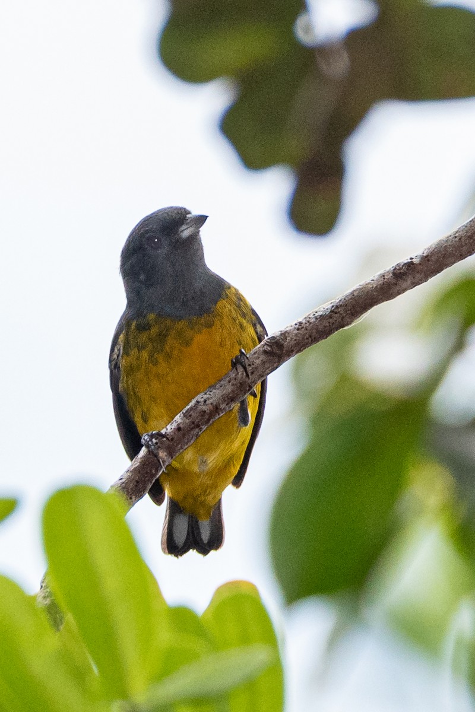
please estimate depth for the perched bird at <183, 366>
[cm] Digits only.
31.6

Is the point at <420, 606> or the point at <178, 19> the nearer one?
point at <178, 19>

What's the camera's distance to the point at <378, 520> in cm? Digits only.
21.8

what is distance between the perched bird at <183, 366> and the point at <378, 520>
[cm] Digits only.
10.9

